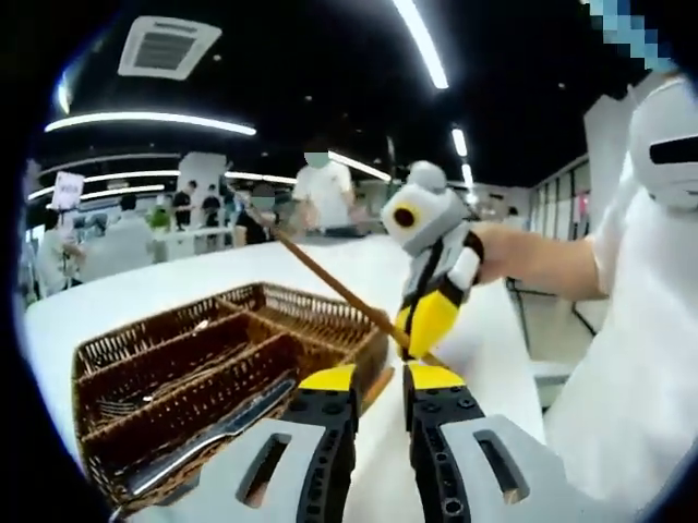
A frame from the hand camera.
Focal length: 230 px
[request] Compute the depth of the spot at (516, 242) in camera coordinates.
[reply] ~22.6 cm.
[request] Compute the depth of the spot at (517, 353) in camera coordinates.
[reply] ~25.9 cm.
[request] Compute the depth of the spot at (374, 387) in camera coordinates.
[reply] ~20.5 cm.
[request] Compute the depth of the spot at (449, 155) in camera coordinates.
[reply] ~405.4 cm.
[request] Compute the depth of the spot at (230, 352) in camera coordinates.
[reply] ~22.7 cm.
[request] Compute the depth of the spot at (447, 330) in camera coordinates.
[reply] ~15.5 cm.
